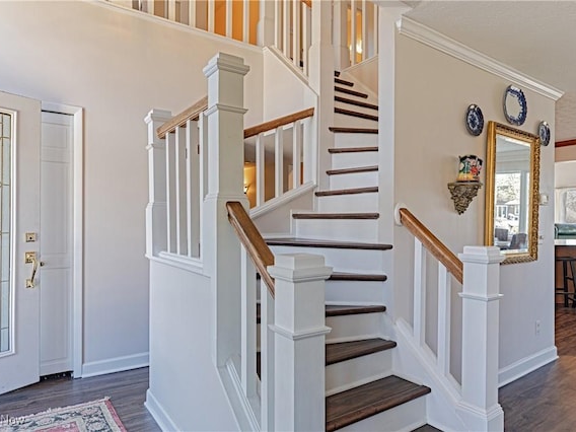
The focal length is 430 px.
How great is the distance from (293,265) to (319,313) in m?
0.19

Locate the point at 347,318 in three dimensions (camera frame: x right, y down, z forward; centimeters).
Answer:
(32, 56, 232)

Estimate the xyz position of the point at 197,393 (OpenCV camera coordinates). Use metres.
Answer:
(-0.44, 0.87, 2.09)

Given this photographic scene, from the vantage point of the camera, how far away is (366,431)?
6.32 feet

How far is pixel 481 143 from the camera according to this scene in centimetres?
305

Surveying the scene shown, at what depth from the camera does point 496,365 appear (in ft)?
6.61

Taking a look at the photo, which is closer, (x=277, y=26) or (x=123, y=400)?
(x=123, y=400)

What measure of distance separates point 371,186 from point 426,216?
1.64 ft

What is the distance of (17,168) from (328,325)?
8.10 ft

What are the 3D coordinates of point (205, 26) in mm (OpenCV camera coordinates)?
(-1024, -2345, 5298)

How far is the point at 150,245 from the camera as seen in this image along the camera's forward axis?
2704mm

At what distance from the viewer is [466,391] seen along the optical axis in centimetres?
206

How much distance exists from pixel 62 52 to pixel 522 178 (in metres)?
3.71

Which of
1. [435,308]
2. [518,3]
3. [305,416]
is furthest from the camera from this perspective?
[435,308]

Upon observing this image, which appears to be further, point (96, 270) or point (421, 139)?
point (96, 270)

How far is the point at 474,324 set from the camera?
2.01 m

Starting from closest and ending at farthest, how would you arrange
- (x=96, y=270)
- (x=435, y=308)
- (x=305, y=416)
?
(x=305, y=416)
(x=435, y=308)
(x=96, y=270)

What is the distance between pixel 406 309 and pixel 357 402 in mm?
691

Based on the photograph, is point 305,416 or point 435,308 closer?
point 305,416

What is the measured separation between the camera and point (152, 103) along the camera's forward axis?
364 cm

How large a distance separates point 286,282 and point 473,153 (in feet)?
7.21

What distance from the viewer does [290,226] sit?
3211 mm

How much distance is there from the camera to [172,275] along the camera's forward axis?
7.77 ft
